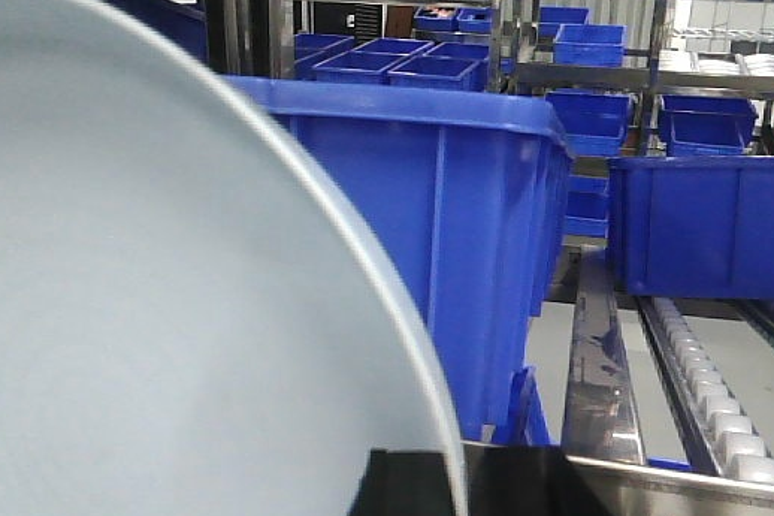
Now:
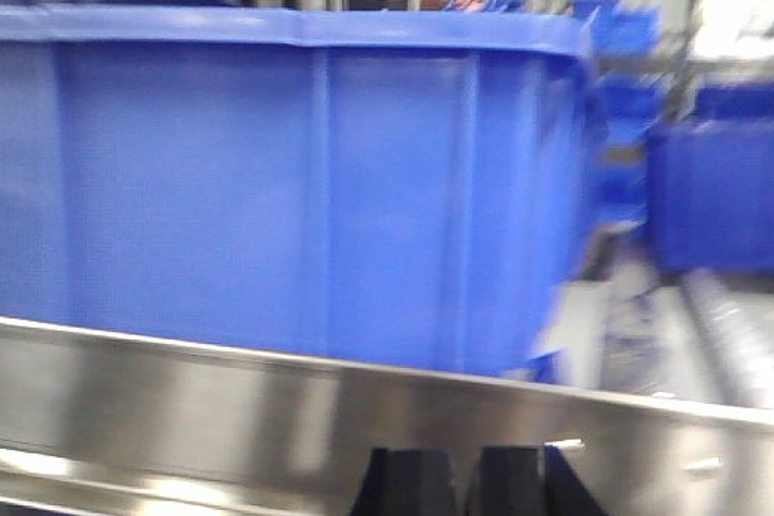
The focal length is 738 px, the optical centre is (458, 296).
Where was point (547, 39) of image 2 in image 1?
[514, 120]
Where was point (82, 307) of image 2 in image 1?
hidden
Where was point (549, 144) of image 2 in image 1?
[518, 208]
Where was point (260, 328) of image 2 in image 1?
hidden
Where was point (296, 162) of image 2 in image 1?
hidden
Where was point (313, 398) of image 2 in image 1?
hidden
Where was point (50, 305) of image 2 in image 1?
hidden
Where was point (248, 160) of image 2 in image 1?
hidden
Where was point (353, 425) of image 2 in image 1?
hidden
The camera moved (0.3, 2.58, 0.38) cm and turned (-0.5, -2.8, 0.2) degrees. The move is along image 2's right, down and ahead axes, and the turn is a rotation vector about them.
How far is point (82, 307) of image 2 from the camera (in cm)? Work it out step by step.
Same point in image 1: hidden, so can't triangulate
Depth ≈ 38.5 cm
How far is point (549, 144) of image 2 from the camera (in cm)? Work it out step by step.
Same point in image 1: (518, 208)
Lens distortion: small
With the camera's turn undone = (518, 208) rotated by (0.5, 2.8, -0.2) degrees = (554, 201)
Parallax in y = 201 - 144 = 57 px
Pixels from centre = 201 - 296 = -95 px
Depth = (focal length · move down - pixels from centre · move ahead) / parallax = (738 · 2.58 - (-95) · 0.38) / 57 = (1904.04 - (-36.1)) / 57 = 1940.14 / 57 = 34.0 cm
